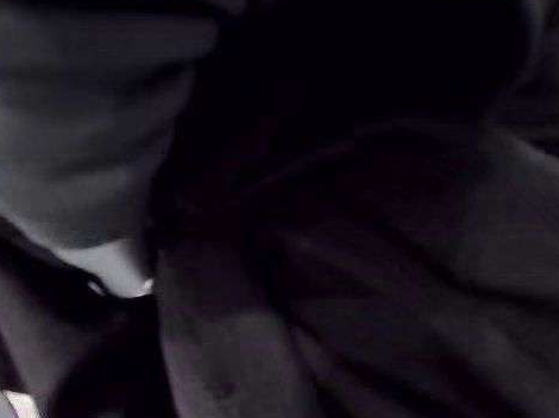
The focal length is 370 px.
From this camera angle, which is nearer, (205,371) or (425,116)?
(205,371)

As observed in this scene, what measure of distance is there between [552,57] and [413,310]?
2.92 inches

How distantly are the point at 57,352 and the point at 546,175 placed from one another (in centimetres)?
11.9

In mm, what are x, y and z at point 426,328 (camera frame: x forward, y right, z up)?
(62, 26, -21)

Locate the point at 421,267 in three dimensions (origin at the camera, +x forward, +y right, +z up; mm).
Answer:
(68, 27, -11)

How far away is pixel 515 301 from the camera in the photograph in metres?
0.07

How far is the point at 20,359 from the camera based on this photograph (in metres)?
0.09

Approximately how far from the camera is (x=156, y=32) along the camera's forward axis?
0.05 m

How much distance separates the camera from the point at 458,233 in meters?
0.07

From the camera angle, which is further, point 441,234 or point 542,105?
point 542,105

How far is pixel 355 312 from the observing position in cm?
6.6

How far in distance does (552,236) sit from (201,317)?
0.07 metres

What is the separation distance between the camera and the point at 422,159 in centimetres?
8.0

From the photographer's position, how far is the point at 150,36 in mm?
53

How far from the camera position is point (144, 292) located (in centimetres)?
8.2

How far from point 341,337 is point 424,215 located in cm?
2.9

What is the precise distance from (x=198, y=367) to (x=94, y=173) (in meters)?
0.04

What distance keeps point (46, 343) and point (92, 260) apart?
2.5 cm

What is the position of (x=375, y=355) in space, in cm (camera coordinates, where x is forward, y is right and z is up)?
(6.3, 1.7, -2.6)

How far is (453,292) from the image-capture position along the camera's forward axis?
0.215ft

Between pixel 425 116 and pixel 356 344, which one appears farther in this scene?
pixel 425 116
